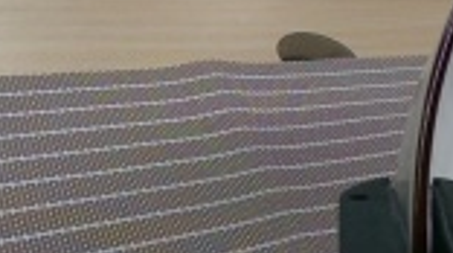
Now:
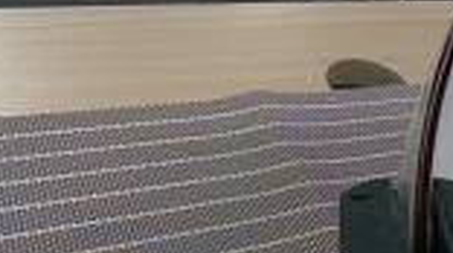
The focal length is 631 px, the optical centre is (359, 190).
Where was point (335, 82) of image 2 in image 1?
[285, 54]
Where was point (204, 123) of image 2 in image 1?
[156, 90]
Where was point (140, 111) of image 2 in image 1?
[92, 77]
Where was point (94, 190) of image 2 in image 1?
[44, 151]
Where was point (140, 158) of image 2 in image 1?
[91, 121]
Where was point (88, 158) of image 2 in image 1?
[39, 120]
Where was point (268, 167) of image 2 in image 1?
[218, 132]
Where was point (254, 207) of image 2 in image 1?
[203, 170]
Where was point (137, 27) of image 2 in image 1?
out of view
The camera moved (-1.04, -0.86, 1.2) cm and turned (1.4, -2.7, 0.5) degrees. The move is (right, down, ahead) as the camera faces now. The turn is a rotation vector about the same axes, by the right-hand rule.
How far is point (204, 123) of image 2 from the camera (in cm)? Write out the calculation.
Same point in image 1: (156, 90)
Lens distortion: small
Without the rotation = (156, 90) rotated by (-1.4, 2.7, -0.5) degrees = (188, 109)
Parallax in x = 188 − 204 = -16 px
Pixels from centre = 188 − 359 = -171 px
Depth = (focal length × move right − pixels from centre × move ahead) / parallax = (631 × (-1.04) − (-171) × 1.2) / (-16) = (-656.24 − (-205.2)) / (-16) = -451.04 / (-16) = 28.2 cm
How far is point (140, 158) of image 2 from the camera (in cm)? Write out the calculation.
Same point in image 1: (91, 121)
Lens distortion: small
Without the rotation = (91, 121) rotated by (-1.4, 2.7, -0.5) degrees = (125, 140)
Parallax in y = 140 − 158 = -18 px
Pixels from centre = 140 − 190 = -50 px
Depth = (focal length × move down − pixels from centre × move ahead) / parallax = (631 × (-0.86) − (-50) × 1.2) / (-18) = (-542.66 − (-60)) / (-18) = -482.66 / (-18) = 26.8 cm
